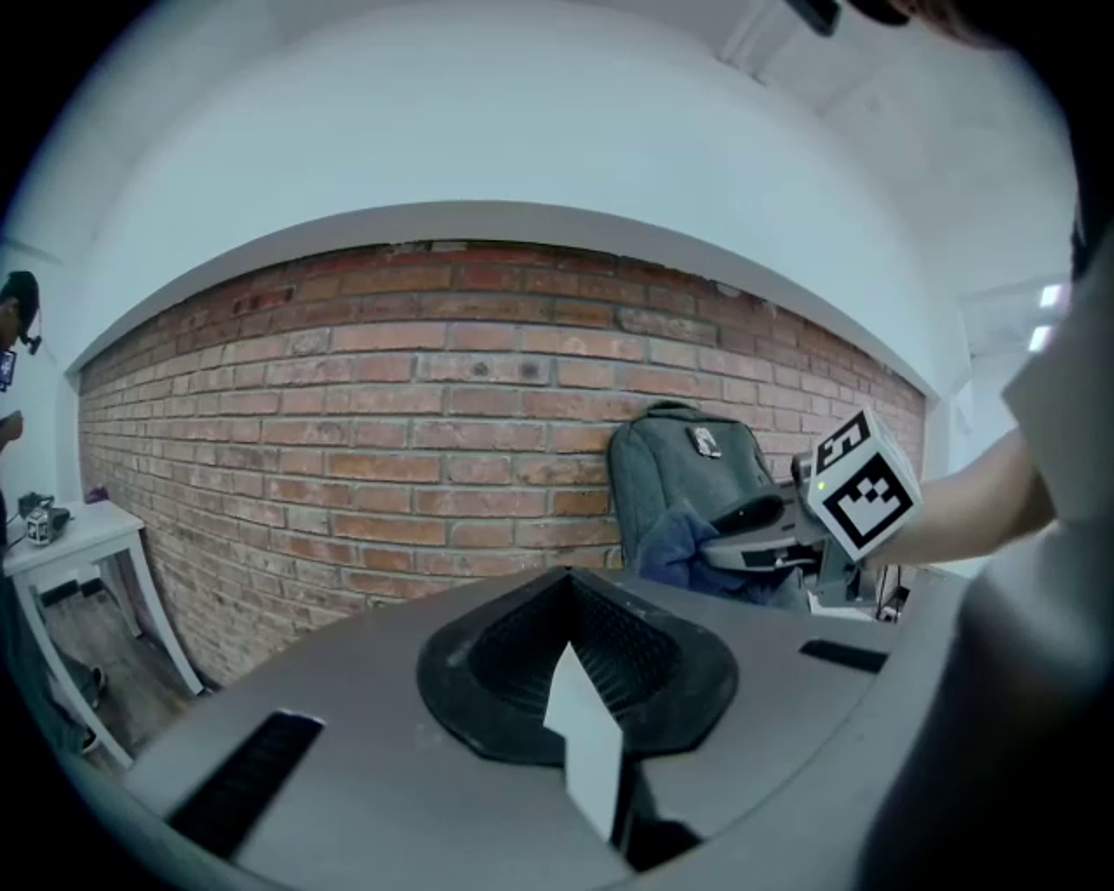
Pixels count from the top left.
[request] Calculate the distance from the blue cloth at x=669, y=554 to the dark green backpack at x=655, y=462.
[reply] Best guess: 14.6 centimeters.
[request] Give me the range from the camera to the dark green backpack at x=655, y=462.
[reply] I'd say 34.3 centimeters.
